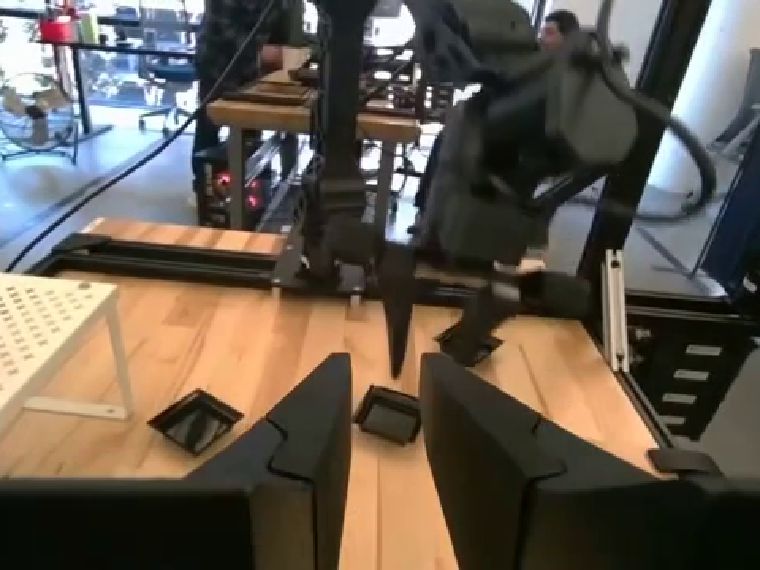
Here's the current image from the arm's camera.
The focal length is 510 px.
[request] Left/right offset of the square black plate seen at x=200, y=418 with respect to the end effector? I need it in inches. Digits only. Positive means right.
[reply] -5.6
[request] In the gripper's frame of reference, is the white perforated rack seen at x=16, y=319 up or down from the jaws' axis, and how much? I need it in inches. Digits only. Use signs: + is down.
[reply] +3.5
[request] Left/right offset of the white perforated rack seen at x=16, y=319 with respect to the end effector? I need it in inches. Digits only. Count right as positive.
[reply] -9.7
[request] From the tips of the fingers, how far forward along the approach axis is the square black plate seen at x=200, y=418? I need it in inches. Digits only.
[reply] 12.0
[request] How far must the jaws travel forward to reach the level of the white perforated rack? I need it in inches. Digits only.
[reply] 9.5
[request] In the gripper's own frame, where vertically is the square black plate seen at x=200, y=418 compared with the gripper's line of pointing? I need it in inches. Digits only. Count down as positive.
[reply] +8.5
